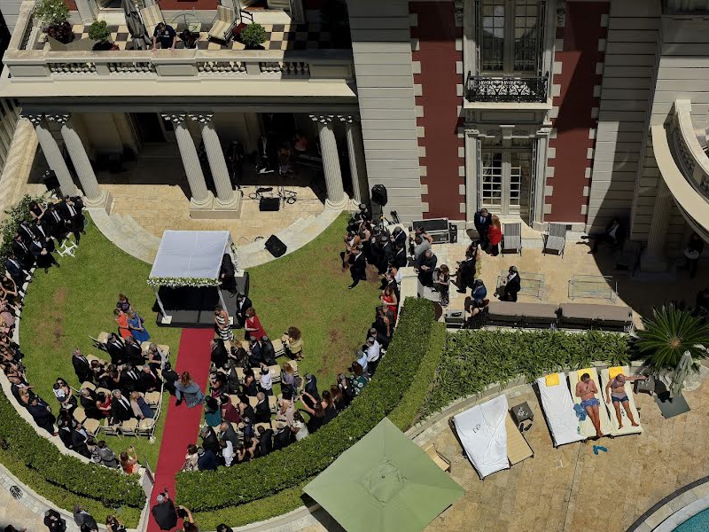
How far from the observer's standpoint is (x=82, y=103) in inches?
1534

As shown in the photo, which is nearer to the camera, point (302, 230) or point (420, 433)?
point (420, 433)

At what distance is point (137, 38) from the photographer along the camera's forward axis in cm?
3917

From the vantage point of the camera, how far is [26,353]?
37939mm

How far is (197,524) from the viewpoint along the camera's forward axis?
106 feet

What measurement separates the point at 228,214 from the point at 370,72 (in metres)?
10.1

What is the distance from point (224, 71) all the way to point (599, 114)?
1395cm

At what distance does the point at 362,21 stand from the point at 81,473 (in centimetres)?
1785

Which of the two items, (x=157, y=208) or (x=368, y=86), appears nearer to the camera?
(x=368, y=86)

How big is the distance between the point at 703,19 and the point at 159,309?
22.3 m

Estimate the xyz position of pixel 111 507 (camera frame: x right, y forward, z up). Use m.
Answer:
(-8.07, 32.64, -8.01)

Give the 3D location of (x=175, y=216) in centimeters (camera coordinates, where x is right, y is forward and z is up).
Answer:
(-766, 4227, 211)

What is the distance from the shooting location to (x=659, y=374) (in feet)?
112

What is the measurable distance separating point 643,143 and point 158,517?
829 inches

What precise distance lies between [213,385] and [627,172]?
56.5ft

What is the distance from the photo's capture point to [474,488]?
32.7m

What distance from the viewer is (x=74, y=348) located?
125 ft

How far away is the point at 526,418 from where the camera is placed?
33653 millimetres

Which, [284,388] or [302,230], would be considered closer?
[284,388]

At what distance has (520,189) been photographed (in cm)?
3925

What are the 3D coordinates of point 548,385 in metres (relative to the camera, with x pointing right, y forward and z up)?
(6.70, 34.22, -4.13)
